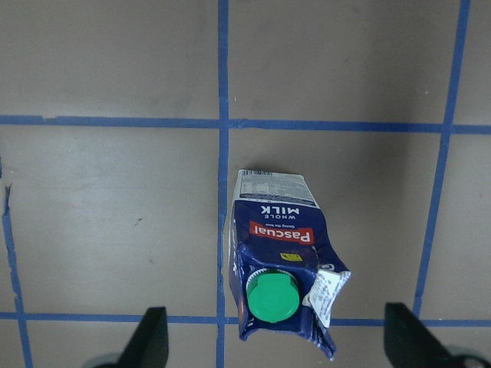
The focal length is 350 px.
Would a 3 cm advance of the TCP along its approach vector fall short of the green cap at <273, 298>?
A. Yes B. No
A.

